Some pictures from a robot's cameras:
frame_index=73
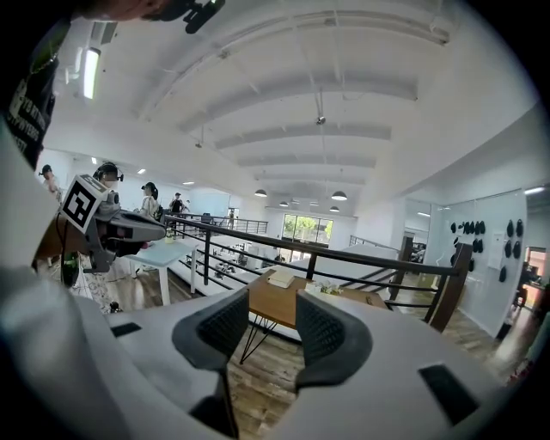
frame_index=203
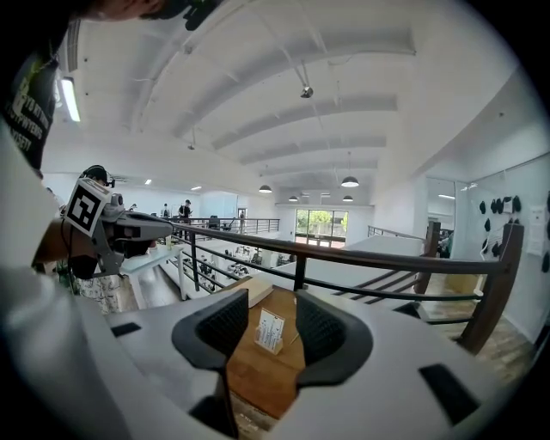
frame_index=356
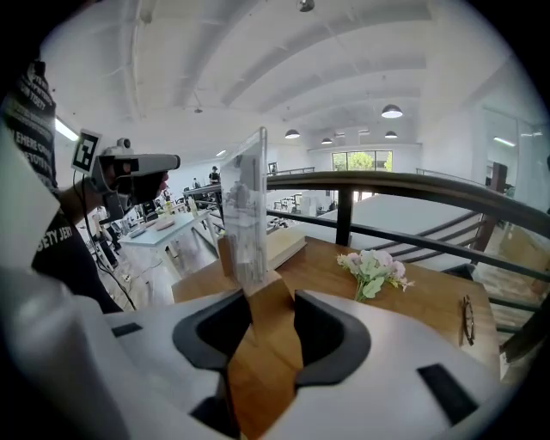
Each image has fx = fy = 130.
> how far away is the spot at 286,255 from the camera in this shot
0.47 meters.
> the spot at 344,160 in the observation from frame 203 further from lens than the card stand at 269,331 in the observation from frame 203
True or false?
True.
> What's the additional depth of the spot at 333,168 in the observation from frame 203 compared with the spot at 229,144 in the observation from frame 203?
0.92 meters.
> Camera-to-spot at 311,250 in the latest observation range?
0.51 meters.
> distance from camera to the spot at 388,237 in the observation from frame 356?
0.41 meters.
